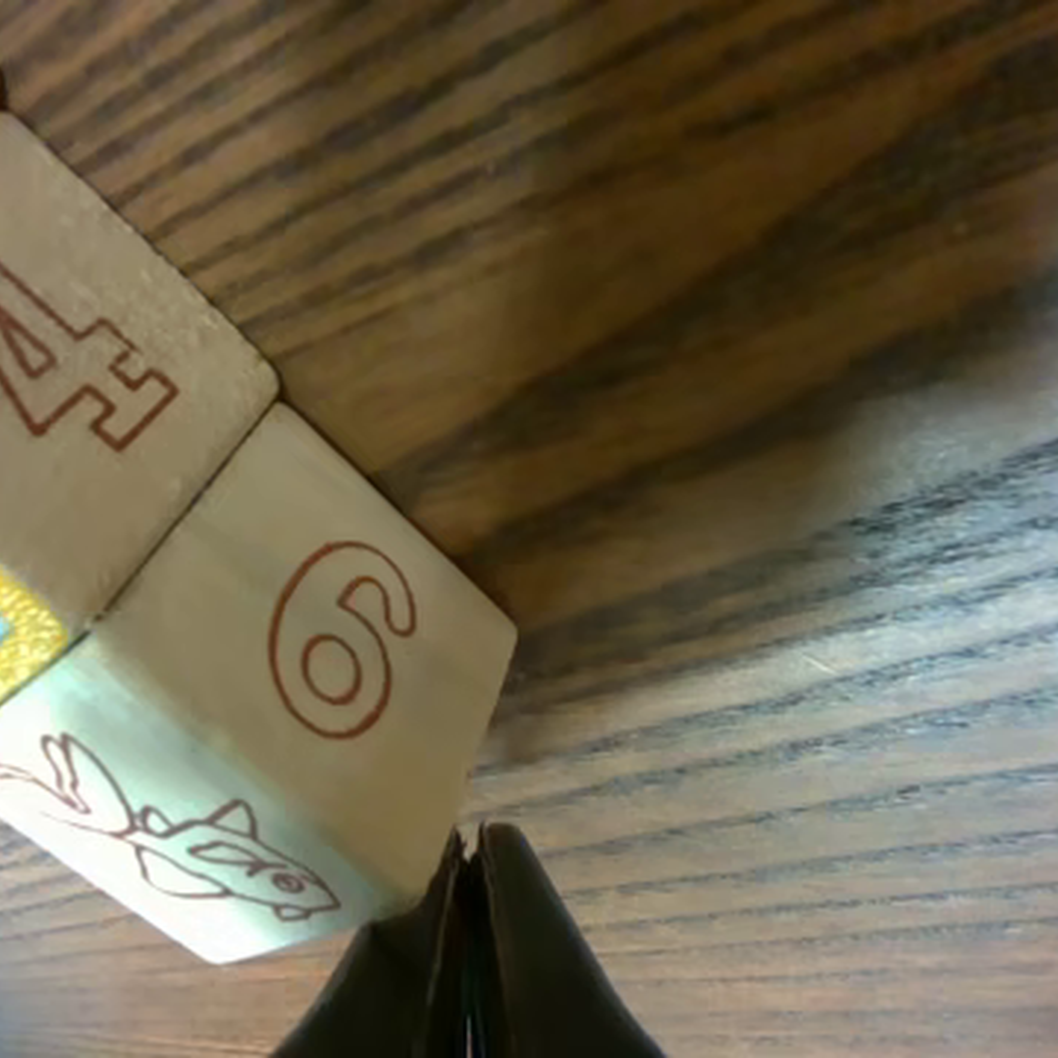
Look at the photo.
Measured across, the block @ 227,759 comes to 3.9 cm.
